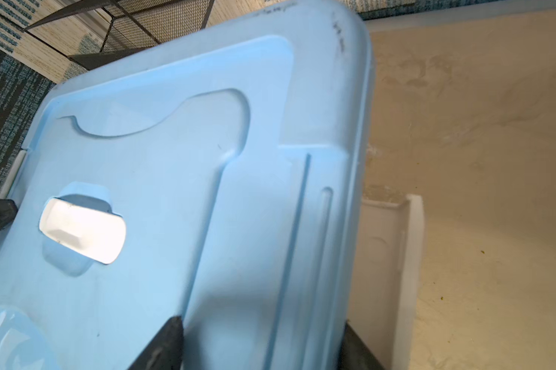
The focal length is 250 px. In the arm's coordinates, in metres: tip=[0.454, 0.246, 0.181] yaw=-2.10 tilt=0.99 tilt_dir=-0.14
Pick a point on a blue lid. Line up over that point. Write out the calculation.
Blue lid: at (207, 138)
Where the gripper would land: (254, 335)
Gap right in the picture ≈ -0.016 m
Gap up in the picture ≈ 0.076 m
Picture right, in the arm's axes = (cos(yaw), sin(yaw)) = (cos(-2.10), sin(-2.10)) = (-0.505, -0.863)
Picture up, in the arm's axes = (-sin(yaw), cos(yaw)) = (0.863, -0.505)
Move = gap right × picture right + gap up × picture up = -0.016 × (-0.505, -0.863) + 0.076 × (0.863, -0.505) = (0.074, -0.025) m
Goal = tip + move = (0.454, 0.246) + (0.074, -0.025) = (0.528, 0.221) m
Length of the move = √(0.074² + (-0.025)²) = 0.078 m
Lined up before moving (within 0.02 m)? 0.078 ≥ 0.02, so no
